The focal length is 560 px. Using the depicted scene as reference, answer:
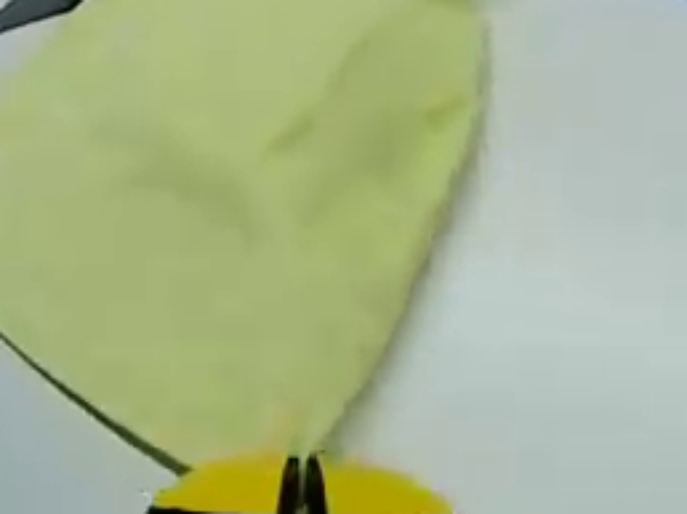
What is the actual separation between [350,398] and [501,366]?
37mm

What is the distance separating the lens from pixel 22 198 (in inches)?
9.97

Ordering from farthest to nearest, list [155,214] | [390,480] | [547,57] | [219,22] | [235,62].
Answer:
[219,22] → [235,62] → [155,214] → [547,57] → [390,480]

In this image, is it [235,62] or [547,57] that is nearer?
[547,57]

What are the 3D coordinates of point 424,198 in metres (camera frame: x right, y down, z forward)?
(0.023, -0.016, 0.153)

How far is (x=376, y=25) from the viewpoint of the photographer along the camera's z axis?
0.648 feet

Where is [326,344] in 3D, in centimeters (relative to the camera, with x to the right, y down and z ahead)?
(-0.4, 2.2, 14.1)

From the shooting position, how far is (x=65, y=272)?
0.666ft

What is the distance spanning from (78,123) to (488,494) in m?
0.264

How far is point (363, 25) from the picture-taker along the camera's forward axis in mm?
205

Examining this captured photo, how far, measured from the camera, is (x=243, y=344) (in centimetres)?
15.1

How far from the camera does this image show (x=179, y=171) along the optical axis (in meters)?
0.202

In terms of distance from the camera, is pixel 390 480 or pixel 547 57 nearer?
pixel 390 480

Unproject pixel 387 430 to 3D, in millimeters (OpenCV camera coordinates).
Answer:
(11, 41, 128)

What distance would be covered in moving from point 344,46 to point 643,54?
110 millimetres

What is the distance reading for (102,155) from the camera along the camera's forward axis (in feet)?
0.786

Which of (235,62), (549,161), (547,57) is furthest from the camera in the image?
(235,62)

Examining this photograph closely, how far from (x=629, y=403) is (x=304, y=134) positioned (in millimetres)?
127

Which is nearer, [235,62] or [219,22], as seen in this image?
[235,62]

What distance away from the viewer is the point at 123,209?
0.681 ft

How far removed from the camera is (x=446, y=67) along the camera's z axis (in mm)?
173

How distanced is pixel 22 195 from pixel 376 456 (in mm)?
228

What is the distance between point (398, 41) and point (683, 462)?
6.12 inches
